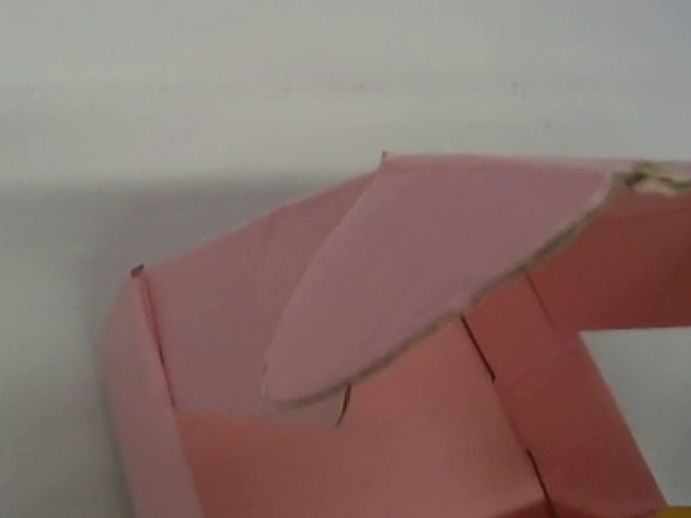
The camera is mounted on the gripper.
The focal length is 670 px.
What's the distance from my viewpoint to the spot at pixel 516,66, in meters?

It's 0.402 meters away.

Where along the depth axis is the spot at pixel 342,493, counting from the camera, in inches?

I'd say 8.2 inches.

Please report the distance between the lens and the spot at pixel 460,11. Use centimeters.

Estimated at 40.8 centimeters.

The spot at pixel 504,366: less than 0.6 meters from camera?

Yes

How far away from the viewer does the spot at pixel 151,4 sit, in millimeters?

About 293 millimeters.

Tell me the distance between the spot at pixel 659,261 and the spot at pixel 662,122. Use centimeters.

~32.2 centimeters

